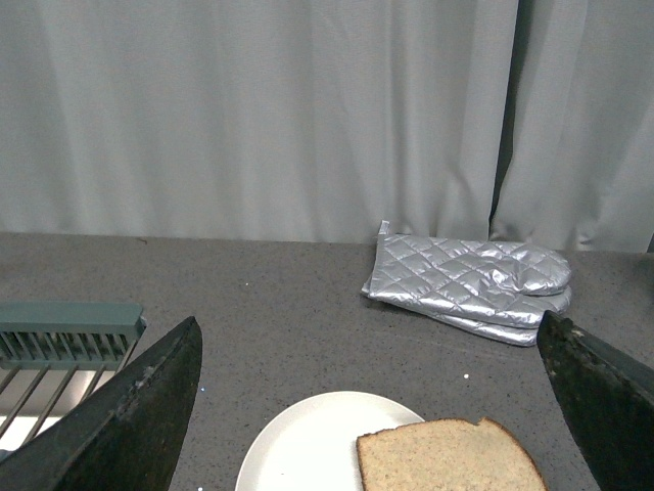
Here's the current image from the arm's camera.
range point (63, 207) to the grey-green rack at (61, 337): 26 centimeters
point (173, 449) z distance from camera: 8 centimeters
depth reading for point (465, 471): 32 centimeters
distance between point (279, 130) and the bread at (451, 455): 43 centimeters
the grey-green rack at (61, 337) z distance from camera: 46 centimeters
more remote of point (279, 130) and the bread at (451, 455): Point (279, 130)
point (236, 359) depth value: 45 centimeters
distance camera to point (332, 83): 52 centimeters
